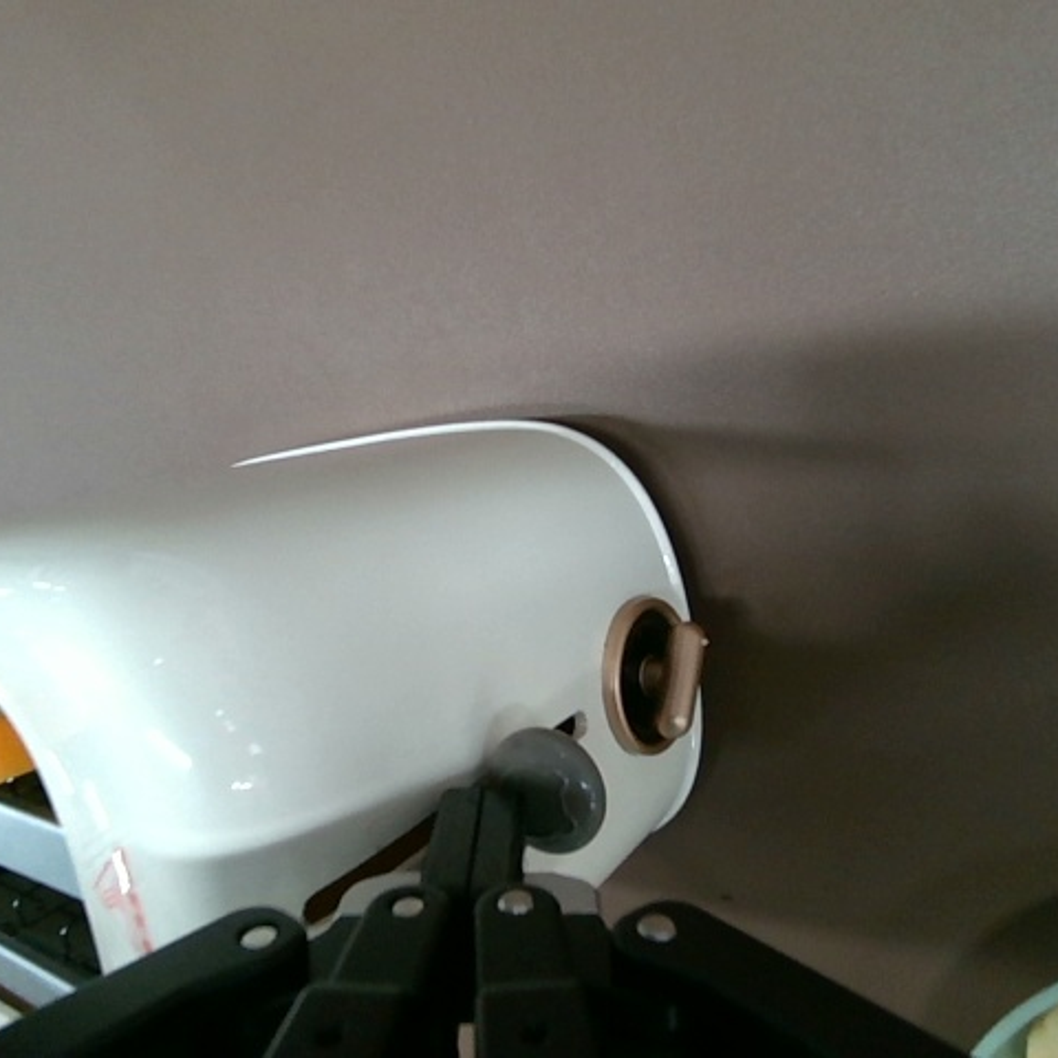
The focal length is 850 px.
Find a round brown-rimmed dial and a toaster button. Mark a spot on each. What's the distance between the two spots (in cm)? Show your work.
Round brown-rimmed dial: pixel (662, 675), depth ≈ 21.0 cm
Toaster button: pixel (549, 787), depth ≈ 15.5 cm
Gap across the image ≈ 3.0 cm
Depth gap = 21.0 - 15.5 = 5.5 cm
Straight-line distance = sqrt(gap across the image^2 + depth gap^2) = sqrt(3.0^2 + 5.5^2) = 6.3 cm
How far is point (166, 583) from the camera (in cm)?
14.6
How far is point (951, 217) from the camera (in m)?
0.192
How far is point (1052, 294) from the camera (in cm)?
18.4
